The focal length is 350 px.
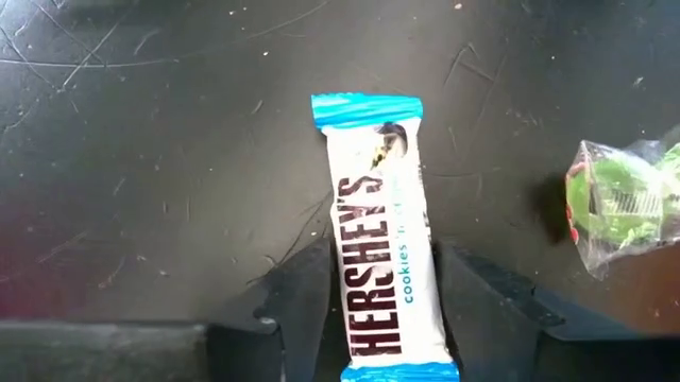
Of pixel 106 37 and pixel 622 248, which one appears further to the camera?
pixel 106 37

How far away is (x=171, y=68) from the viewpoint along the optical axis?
107 mm

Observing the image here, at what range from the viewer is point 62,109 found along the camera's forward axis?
107mm

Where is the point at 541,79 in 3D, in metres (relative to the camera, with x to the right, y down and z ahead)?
(0.059, -0.034, 0.102)

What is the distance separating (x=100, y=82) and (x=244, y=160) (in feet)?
0.177

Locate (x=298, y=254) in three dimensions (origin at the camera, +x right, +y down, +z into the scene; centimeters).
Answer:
(-1.2, 1.6, 9.0)

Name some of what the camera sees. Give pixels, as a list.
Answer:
- clear-wrapped green candy (623, 202)

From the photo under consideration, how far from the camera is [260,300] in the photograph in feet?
0.214

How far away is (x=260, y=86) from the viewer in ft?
0.345

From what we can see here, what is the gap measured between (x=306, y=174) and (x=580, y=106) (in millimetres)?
83

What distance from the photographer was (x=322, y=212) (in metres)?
0.101

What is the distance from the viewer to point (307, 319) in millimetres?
75

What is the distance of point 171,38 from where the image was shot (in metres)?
0.108

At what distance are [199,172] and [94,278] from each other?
4.4 centimetres

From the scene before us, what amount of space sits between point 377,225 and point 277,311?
0.044 metres

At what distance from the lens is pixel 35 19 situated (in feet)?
0.363
